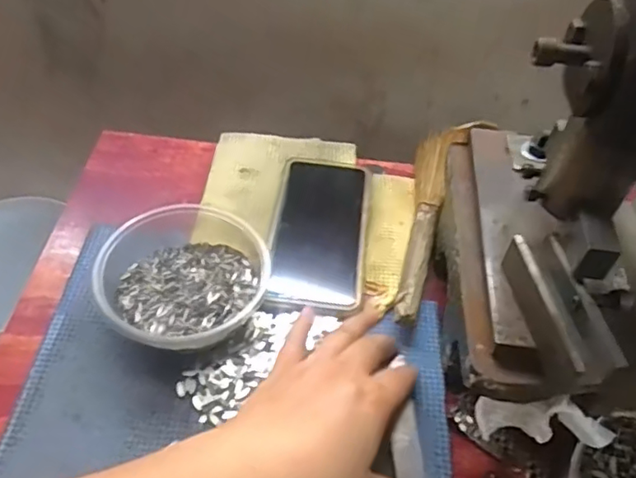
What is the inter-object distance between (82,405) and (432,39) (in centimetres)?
51.0

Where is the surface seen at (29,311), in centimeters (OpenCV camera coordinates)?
(-21.2, 5.4, 42.7)

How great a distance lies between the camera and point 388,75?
0.672m

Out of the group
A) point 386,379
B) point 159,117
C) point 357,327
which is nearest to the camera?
point 386,379

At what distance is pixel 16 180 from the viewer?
134.5 centimetres

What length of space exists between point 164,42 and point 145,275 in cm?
37.0

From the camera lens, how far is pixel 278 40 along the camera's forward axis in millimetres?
677

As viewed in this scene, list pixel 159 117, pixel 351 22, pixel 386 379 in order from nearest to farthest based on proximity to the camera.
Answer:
1. pixel 386 379
2. pixel 351 22
3. pixel 159 117

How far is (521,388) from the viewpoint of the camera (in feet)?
1.079

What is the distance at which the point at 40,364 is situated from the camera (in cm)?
38.8

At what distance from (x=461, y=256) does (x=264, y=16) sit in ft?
1.351

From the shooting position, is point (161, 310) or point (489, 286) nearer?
point (489, 286)

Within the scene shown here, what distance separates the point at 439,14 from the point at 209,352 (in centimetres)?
44.9

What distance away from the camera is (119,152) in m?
0.539

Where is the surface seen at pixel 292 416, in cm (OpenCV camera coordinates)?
(-1.3, 9.0, 29.5)

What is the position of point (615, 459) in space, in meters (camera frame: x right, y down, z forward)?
(0.179, 0.132, 0.349)

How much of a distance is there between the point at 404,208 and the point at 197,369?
231mm

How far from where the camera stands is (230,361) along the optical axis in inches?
15.46

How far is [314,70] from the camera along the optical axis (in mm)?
690

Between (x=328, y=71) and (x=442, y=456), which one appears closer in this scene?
(x=442, y=456)

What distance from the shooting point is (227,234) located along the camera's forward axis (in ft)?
1.430

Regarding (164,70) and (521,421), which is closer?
(521,421)

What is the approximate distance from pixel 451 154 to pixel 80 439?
33.6 centimetres
